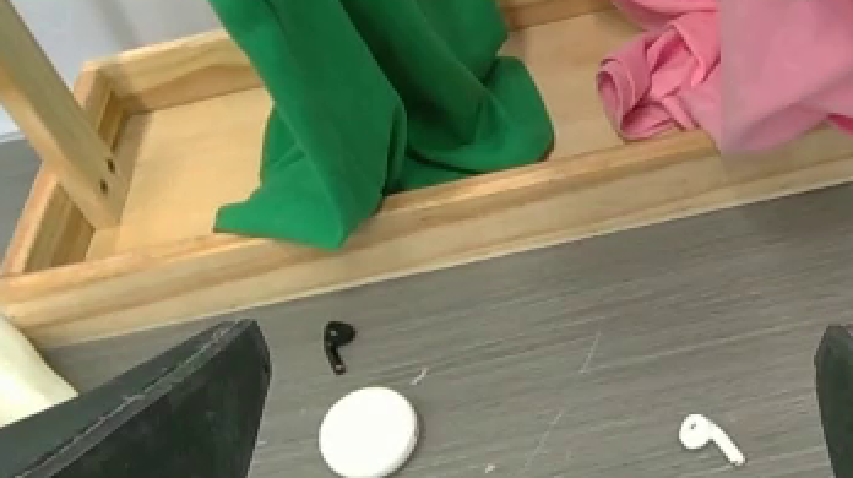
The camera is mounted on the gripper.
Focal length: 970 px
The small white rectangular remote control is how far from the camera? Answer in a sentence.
I can't see the small white rectangular remote control here.
Where in the image do you see a white case, and how far from the camera (in centimeters)?
<368, 432>, 47.6 cm
